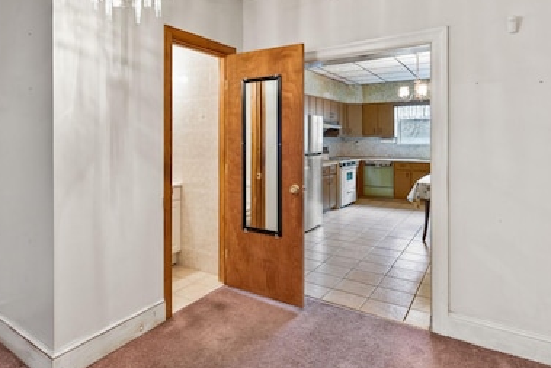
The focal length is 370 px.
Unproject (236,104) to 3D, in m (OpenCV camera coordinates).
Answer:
(-0.37, -0.73, 3.31)

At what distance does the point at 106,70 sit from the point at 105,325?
5.33ft

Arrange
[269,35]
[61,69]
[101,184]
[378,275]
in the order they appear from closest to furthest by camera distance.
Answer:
[61,69] < [101,184] < [269,35] < [378,275]

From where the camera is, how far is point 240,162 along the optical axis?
11.0 ft

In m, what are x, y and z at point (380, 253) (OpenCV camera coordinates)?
(1.19, 0.79, 4.91)

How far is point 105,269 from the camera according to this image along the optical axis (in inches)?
91.4

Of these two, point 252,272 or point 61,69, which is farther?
point 252,272

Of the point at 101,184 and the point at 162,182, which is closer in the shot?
the point at 101,184

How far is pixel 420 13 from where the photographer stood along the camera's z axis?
109 inches

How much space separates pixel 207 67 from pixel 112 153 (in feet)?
5.48

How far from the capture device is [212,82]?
11.7ft

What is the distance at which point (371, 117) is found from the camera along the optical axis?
9.06 meters

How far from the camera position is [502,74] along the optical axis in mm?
2603

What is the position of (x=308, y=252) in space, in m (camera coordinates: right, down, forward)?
(0.35, 0.80, 4.85)

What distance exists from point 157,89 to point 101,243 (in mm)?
1144

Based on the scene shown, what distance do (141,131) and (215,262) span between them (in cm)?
173

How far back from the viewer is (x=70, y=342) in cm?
213

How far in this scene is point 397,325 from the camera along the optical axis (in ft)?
10.1

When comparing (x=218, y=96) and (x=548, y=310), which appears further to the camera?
(x=218, y=96)

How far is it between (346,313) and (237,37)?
2.56 meters

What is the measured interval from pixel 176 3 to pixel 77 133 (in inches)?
53.4

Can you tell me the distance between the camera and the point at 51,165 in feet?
6.35

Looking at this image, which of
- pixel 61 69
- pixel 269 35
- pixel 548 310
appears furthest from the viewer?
pixel 269 35
